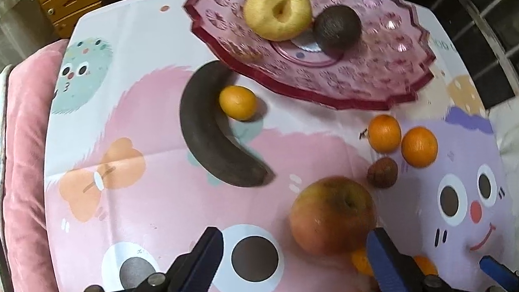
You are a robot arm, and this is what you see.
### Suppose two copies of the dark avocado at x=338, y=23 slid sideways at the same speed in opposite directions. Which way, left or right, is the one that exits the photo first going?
right

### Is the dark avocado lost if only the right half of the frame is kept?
no

